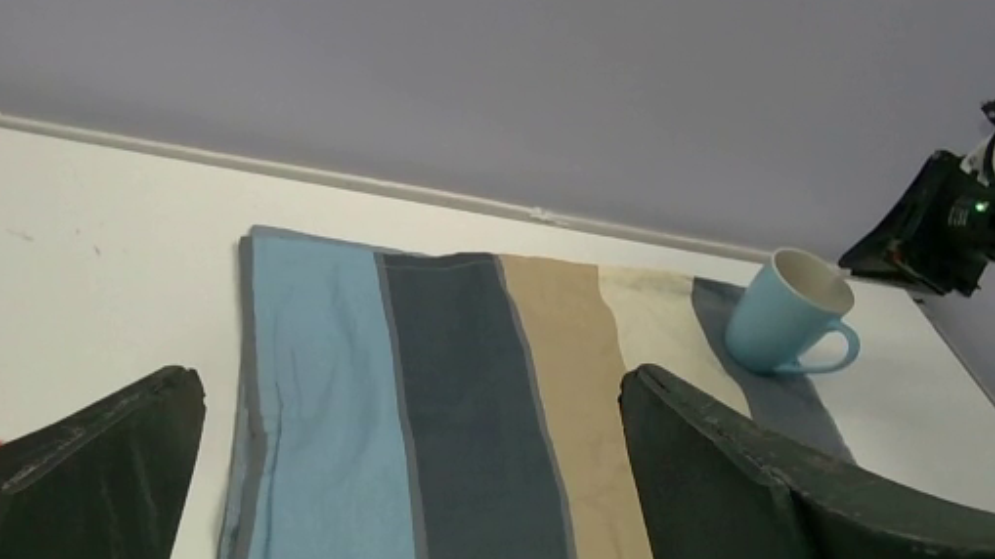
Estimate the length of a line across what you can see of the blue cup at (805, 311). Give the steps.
Physical size ≈ 9.6 cm
Edges: (734, 311), (847, 311)
Size in pixels = 847 − 734 = 113 px
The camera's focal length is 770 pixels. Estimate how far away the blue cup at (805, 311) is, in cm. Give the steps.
Distance from the camera = focal length × physical size ÷ size in pixels = 770 × 9.6 ÷ 113 = 65.4 cm
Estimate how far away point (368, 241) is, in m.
0.697
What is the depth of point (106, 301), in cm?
55.7
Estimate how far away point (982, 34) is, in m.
0.737
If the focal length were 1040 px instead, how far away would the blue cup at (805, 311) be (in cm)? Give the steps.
Distance from the camera = focal length × physical size ÷ size in pixels = 1040 × 9.6 ÷ 113 = 88.4 cm
